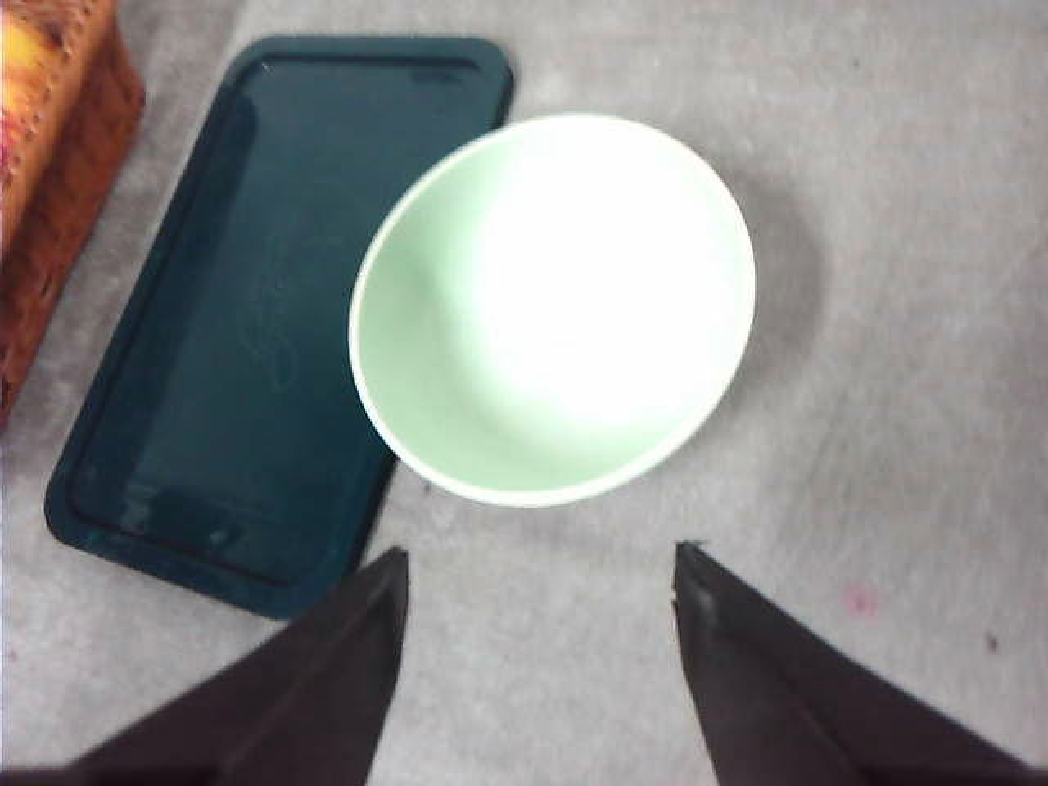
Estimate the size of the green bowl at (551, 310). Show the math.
Actual size ≈ 13.8 cm
Edges: (363, 404), (741, 215)
Apparent size = √((741 − 363)² + (404 − 215)²) = 423 px
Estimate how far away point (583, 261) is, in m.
0.30
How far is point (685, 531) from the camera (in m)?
0.26
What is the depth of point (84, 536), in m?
0.33
